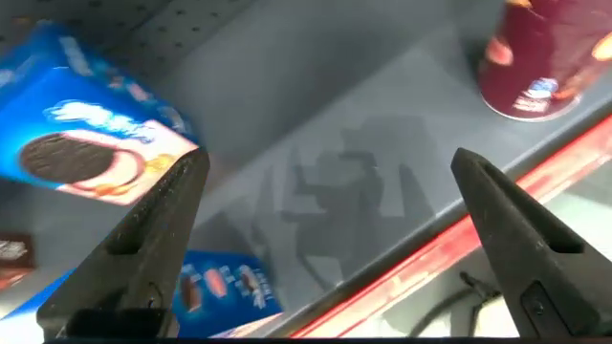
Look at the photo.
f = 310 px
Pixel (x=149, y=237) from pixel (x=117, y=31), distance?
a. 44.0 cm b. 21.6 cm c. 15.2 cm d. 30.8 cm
d

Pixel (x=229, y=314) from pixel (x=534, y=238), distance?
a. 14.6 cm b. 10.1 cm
a

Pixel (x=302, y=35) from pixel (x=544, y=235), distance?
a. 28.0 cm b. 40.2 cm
a

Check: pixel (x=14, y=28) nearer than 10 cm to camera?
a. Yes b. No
b

